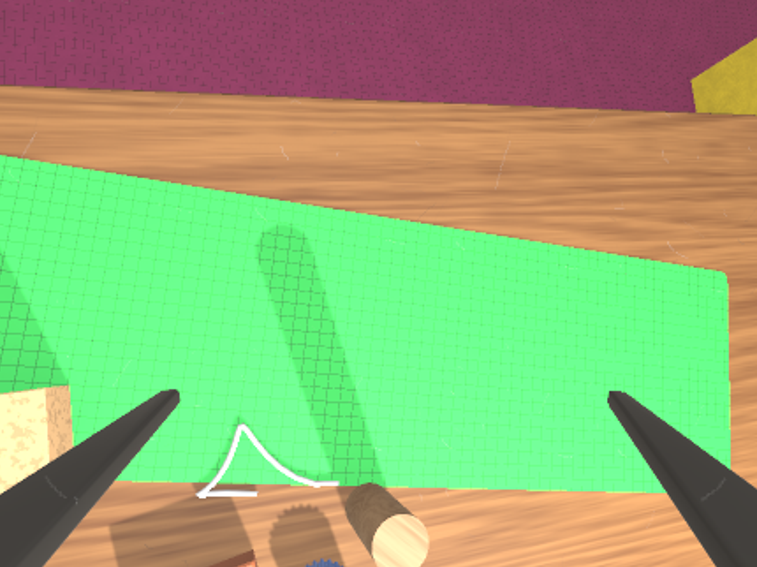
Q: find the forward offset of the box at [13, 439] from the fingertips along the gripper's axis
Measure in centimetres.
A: 14.1
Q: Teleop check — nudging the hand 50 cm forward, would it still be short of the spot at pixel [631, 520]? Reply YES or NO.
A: NO
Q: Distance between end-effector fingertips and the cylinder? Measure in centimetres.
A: 20.8
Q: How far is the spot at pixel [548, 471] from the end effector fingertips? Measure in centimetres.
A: 34.7
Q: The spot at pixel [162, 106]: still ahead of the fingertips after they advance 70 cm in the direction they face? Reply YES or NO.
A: NO
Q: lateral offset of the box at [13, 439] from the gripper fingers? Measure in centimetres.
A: 21.5 to the left
